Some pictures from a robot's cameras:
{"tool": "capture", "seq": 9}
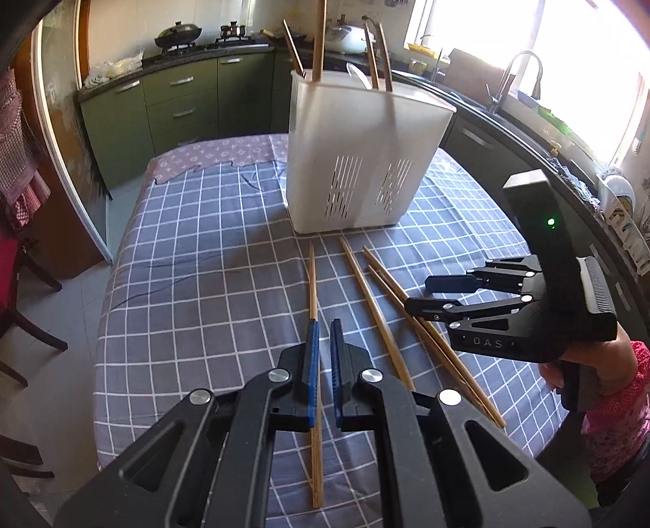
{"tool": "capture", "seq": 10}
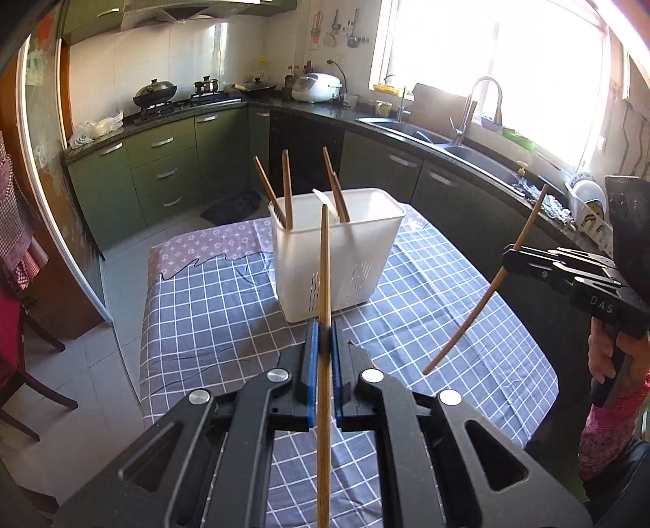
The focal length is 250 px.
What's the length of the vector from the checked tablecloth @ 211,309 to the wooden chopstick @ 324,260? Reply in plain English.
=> Straight line: 10.1 in.
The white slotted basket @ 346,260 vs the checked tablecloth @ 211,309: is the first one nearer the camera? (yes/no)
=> Yes
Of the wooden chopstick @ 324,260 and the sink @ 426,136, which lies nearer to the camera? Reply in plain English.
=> Closer: the wooden chopstick
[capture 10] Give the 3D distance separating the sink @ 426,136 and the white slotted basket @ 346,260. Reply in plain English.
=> Just about 44.8 in.
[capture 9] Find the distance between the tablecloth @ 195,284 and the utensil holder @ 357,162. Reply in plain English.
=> My estimate is 7.2 in.
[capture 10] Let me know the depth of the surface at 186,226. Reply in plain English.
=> The depth is 62.9 in.
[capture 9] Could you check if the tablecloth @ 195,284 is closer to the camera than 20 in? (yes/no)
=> Yes
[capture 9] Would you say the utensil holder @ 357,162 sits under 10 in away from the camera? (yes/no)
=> Yes
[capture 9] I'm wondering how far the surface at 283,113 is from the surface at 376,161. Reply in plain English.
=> Around 63.6 in, point to point.
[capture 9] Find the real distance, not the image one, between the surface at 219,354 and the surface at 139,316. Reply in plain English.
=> Straight line: 3.5 in.
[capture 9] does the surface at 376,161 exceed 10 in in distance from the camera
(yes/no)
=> No
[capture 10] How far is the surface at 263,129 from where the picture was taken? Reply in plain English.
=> 56.2 in, roughly.
